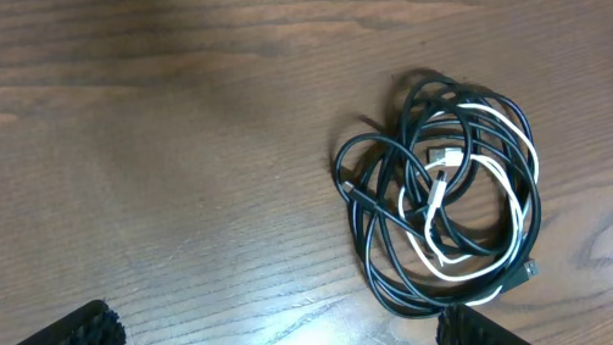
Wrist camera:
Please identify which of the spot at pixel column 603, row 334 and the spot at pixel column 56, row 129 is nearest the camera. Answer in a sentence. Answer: Of the two, the spot at pixel column 603, row 334 and the spot at pixel column 56, row 129, the one nearest the camera is the spot at pixel column 56, row 129.
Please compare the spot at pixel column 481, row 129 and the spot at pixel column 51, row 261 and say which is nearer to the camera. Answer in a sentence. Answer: Checking the spot at pixel column 481, row 129 against the spot at pixel column 51, row 261, the one with less depth is the spot at pixel column 51, row 261.
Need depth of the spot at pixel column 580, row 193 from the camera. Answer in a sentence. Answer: Relative to the camera, the spot at pixel column 580, row 193 sits at a depth of 35 cm.
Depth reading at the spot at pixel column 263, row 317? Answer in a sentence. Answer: The spot at pixel column 263, row 317 is at a depth of 27 cm.
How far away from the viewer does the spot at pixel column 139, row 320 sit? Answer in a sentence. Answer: The spot at pixel column 139, row 320 has a depth from the camera of 25 cm.
